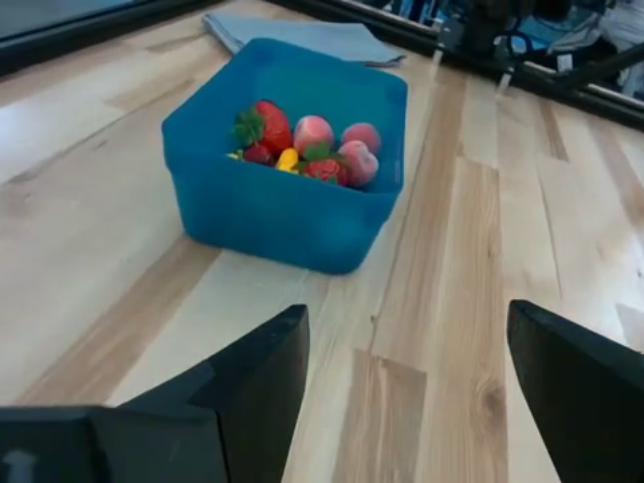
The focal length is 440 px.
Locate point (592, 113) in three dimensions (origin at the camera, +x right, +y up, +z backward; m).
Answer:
(0.411, 0.196, -0.621)

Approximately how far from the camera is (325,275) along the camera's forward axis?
0.26 m

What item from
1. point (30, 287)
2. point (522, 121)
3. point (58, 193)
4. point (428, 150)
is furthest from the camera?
point (522, 121)

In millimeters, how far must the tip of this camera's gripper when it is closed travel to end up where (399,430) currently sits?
113

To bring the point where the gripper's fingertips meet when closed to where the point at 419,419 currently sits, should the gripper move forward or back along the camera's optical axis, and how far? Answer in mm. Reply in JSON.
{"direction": "forward", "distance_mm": 95}

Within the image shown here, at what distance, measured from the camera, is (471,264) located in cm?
29.7

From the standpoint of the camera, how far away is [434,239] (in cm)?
31.0

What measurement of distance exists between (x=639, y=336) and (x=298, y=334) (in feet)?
0.95

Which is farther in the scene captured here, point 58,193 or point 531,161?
point 531,161

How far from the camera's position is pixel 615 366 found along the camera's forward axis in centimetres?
6.4

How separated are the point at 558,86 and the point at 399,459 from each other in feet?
2.08

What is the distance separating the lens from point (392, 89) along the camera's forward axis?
0.35m

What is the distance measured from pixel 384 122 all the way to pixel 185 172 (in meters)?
0.19

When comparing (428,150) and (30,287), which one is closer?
(30,287)

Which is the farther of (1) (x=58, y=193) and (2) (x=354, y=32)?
(2) (x=354, y=32)

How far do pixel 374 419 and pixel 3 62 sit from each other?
1.248 feet

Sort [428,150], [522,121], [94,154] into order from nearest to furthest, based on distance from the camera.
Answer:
[94,154] < [428,150] < [522,121]

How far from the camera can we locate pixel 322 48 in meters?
0.54

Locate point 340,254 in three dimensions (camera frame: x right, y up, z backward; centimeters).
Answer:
(1.1, -0.7, -24.8)

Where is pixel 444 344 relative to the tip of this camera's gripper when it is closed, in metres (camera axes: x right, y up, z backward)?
(0.048, -0.038, -0.132)

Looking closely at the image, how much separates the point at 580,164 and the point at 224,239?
42.0 cm

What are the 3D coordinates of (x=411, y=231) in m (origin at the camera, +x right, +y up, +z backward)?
(0.065, 0.007, -0.312)

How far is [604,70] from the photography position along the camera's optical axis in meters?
0.59

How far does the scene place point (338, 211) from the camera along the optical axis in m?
0.22

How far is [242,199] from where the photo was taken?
0.23 metres

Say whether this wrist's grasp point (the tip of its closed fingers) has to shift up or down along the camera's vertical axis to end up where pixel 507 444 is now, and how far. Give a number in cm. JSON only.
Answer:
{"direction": "down", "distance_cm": 7.9}

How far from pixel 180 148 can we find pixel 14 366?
0.12 m
